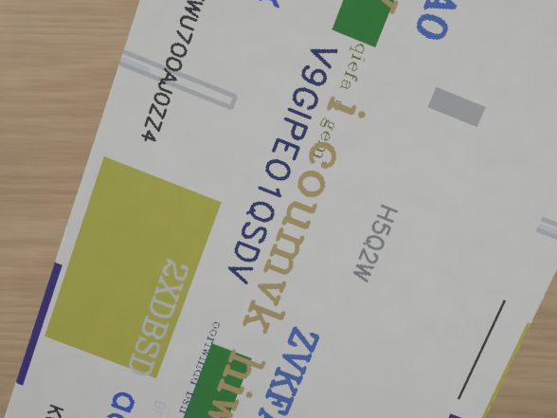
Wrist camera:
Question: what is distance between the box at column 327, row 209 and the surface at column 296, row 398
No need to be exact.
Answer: About 77mm, straight-line.

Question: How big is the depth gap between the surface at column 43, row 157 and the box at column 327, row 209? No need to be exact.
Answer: 56mm farther.

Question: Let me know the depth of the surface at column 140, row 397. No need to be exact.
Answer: Its depth is about 241mm.

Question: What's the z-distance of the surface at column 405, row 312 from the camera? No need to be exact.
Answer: The camera is 225mm from the surface at column 405, row 312.

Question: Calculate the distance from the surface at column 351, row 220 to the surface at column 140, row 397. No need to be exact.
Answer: Looks like 110mm.

